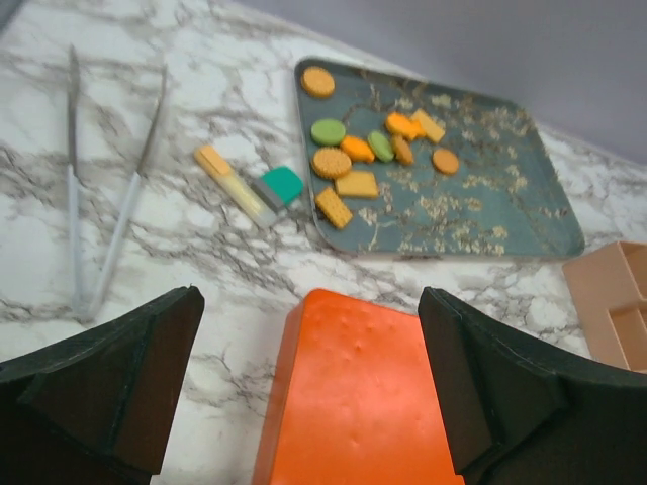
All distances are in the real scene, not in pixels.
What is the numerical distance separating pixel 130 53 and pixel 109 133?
0.416ft

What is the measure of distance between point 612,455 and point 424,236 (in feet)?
1.527

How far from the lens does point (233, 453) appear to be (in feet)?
1.107

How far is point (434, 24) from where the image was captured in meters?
0.595

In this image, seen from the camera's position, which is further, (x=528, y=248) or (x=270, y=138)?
(x=528, y=248)

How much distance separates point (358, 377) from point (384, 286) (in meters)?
0.150

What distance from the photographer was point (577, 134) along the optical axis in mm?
769

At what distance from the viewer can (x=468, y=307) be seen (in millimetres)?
118

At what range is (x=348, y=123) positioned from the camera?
55.0cm

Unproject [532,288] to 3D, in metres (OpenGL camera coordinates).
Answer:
(0.288, -0.057, -0.551)

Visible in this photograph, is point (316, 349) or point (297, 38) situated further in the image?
point (297, 38)

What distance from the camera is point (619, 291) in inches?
20.13

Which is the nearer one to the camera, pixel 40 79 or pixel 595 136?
pixel 40 79

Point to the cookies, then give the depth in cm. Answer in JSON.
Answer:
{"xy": [331, 163], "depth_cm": 48.7}

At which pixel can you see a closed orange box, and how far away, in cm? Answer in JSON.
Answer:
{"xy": [364, 404], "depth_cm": 32.8}

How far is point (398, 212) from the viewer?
51.3 cm

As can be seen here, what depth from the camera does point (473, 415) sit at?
98 millimetres

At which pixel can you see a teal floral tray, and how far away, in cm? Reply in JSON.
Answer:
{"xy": [485, 192], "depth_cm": 59.2}

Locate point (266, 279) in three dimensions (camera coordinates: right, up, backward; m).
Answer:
(-0.063, -0.033, -0.416)

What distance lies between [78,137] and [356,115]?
0.346 m
